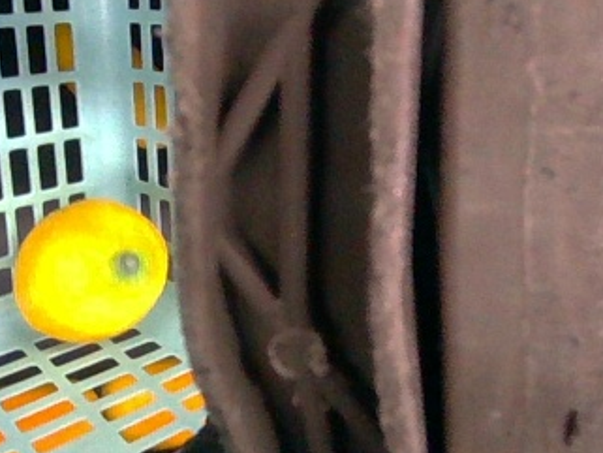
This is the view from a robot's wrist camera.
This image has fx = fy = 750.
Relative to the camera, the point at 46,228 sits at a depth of 32.3 centimetres.
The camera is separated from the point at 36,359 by 33.4 centimetres.
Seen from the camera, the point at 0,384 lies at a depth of 31.8 centimetres.
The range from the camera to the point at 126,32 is 32.9 centimetres.
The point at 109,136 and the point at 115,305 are 8.3 centimetres apart.
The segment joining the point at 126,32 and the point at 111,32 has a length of 1.1 centimetres.
